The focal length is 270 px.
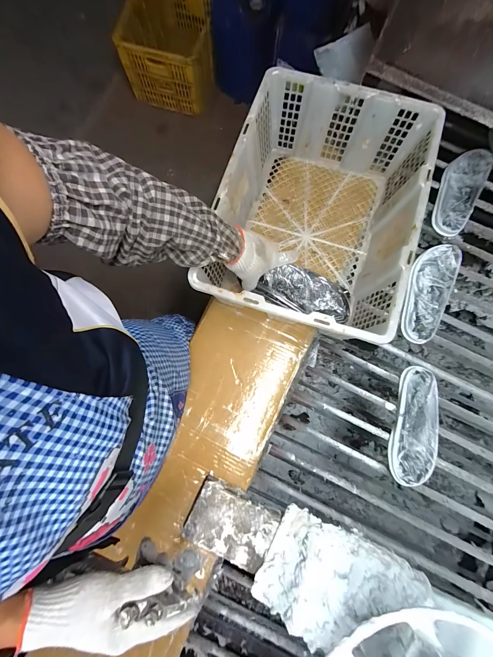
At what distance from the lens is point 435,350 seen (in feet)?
3.601

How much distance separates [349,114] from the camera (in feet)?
1.877

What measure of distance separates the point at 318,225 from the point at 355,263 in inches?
4.93

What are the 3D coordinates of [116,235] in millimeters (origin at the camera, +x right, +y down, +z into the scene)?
(-147, -105, 308)

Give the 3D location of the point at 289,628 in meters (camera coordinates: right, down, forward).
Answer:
(0.071, 0.500, 0.455)

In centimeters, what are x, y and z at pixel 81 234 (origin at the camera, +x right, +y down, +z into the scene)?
(-16.0, -9.1, 26.5)

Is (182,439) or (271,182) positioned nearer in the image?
(182,439)

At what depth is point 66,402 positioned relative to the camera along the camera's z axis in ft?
0.642

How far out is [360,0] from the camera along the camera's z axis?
2.532ft

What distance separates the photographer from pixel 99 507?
28.1cm

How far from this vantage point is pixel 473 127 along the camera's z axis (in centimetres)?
72.0

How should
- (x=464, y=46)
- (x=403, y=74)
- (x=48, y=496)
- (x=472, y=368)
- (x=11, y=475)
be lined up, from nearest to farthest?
(x=11, y=475) → (x=48, y=496) → (x=464, y=46) → (x=403, y=74) → (x=472, y=368)

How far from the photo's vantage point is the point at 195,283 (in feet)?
1.500

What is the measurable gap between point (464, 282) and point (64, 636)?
3.945ft

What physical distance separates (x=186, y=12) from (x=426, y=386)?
2592 mm

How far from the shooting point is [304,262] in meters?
0.633

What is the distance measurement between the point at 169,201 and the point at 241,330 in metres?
0.307

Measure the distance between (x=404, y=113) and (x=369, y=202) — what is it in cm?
17.0

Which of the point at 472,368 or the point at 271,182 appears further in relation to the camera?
the point at 472,368

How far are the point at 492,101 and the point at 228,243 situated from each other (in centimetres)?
56.2

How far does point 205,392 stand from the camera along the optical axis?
1.904 ft

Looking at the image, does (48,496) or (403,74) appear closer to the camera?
(48,496)

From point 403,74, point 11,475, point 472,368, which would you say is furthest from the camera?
point 472,368
